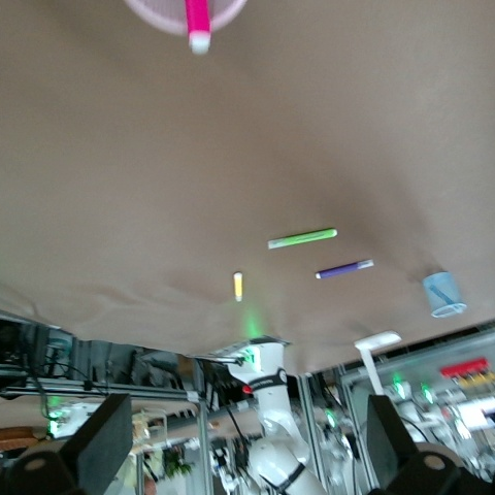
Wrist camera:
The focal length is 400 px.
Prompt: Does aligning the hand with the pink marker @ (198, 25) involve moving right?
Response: No

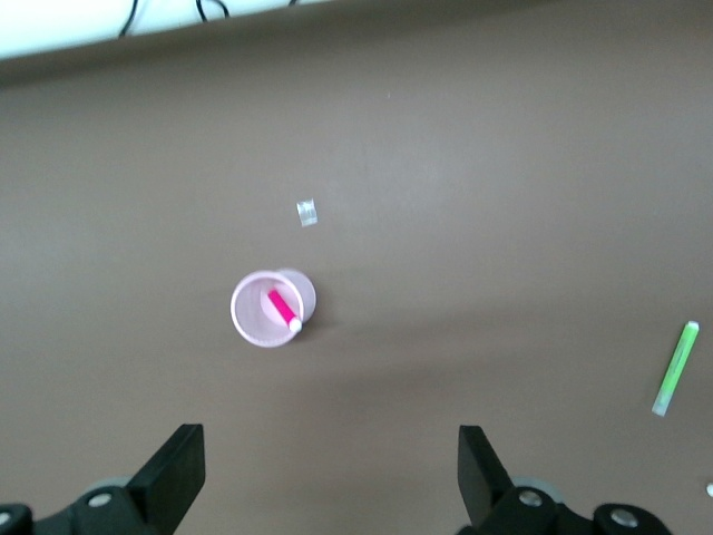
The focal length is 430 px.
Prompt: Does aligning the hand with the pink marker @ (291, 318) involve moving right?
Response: No

